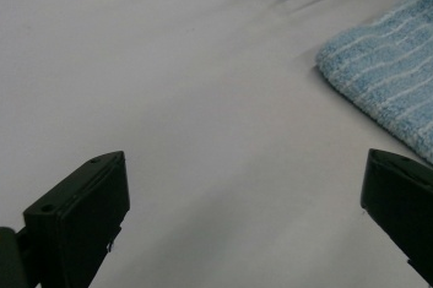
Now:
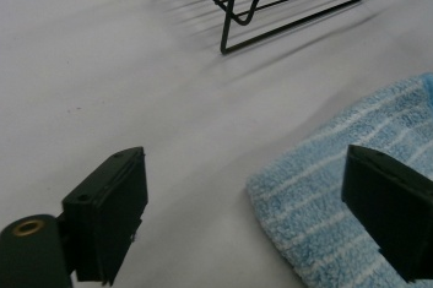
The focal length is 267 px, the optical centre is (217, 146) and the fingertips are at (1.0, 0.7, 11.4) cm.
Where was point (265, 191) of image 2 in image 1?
[330, 52]
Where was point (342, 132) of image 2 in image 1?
[378, 26]
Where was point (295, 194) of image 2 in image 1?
[350, 54]
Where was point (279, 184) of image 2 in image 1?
[339, 47]
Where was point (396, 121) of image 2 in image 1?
[419, 19]
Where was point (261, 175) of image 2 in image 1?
[327, 43]
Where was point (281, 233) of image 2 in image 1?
[344, 76]
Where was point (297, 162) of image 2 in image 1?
[349, 35]
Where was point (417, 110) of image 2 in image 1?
out of view
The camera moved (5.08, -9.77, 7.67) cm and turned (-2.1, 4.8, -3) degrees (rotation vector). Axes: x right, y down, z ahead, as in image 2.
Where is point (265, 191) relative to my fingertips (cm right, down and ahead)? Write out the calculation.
Same point in image 1: (330, 52)
Lens distortion: small
Without the rotation = (330, 52) rotated by (2.1, -4.8, 3) degrees = (311, 49)
Disparity in y = 49 - 191 = -142 px
Pixels from centre = 49 - 146 = -97 px
Depth = (focal length * move down - pixels from centre * move ahead) / disparity = (267 * (-9.77) - (-97) * 7.67) / (-142) = (-2608.59 - (-743.99)) / (-142) = -1864.6 / (-142) = 13.1 cm
Right of the camera = (x - centre x) * depth / focal length = (265 - 217) * 13.1 / 267 = 2.4 cm
Down from the camera = (y - centre y) * depth / focal length = (191 - 146) * 13.1 / 267 = 2.2 cm
From the fingertips = (right, down, depth) - fingertips = (2.4, 2.2, 13.1) - (1.0, 0.7, 11.4) = (1.4, 1.5, 1.7) cm
Would the fingertips close on that exact spot? no
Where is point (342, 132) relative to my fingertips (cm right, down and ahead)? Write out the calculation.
Same point in image 1: (378, 26)
Lens distortion: small
Without the rotation = (378, 26) rotated by (2.1, -4.8, 3) degrees = (357, 28)
Disparity in y = 28 - 132 = -104 px
Pixels from centre = 28 - 146 = -118 px
Depth = (focal length * move down - pixels from centre * move ahead) / disparity = (267 * (-9.77) - (-118) * 7.67) / (-104) = (-2608.59 - (-905.06)) / (-104) = -1703.53 / (-104) = 16.4 cm
Right of the camera = (x - centre x) * depth / focal length = (342 - 217) * 16.4 / 267 = 7.7 cm
Down from the camera = (y - centre y) * depth / focal length = (132 - 146) * 16.4 / 267 = -0.9 cm
From the fingertips = (right, down, depth) - fingertips = (7.7, -0.9, 16.4) - (1.0, 0.7, 11.4) = (6.7, -1.6, 5.0) cm
Would the fingertips close on that exact spot? no
